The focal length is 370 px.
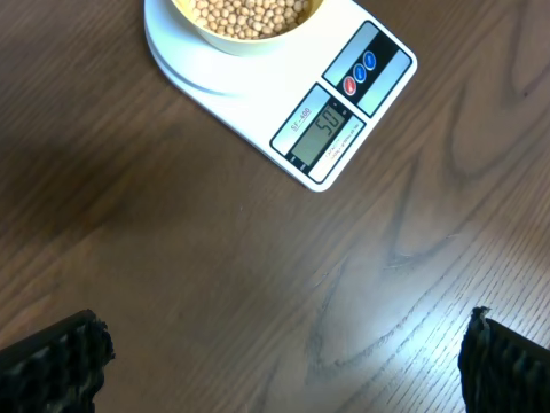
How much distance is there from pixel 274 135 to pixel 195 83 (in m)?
0.07

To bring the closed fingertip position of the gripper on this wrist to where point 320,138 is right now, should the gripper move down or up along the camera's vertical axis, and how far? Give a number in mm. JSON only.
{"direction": "up", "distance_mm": 90}

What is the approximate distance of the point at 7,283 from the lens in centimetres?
30.7

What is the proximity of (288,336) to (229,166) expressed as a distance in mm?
151

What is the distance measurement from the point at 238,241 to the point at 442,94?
0.23 m

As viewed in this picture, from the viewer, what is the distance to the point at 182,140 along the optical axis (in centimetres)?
32.3

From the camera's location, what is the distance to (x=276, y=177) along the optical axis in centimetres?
32.3

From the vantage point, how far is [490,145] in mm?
332

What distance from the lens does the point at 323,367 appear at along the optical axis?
309 mm

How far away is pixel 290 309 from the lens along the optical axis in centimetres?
31.2

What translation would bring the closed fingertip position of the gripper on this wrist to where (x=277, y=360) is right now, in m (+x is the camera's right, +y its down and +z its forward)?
(0.000, 0.094, 0.213)

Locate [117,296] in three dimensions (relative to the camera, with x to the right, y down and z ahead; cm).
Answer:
(-12.9, 7.4, 30.9)

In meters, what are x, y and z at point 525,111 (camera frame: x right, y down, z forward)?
(0.234, -0.088, 0.337)

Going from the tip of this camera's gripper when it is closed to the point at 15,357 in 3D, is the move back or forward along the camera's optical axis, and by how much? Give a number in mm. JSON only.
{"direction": "back", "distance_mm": 26}

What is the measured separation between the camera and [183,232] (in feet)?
1.04

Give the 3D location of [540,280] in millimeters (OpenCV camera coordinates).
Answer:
(238, 66, 322)

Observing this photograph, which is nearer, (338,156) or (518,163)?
(338,156)

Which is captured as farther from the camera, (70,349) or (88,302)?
(88,302)

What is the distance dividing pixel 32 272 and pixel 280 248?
20.3 centimetres

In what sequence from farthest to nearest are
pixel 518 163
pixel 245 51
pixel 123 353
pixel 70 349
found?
pixel 518 163 → pixel 123 353 → pixel 245 51 → pixel 70 349

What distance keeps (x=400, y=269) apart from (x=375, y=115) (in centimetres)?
13.4

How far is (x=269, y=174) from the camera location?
1.059 feet

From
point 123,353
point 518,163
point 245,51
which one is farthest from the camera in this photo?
point 518,163

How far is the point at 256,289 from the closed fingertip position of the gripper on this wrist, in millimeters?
222

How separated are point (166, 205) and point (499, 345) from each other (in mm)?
277

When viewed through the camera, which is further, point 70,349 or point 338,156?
point 338,156

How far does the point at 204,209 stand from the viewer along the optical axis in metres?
0.32
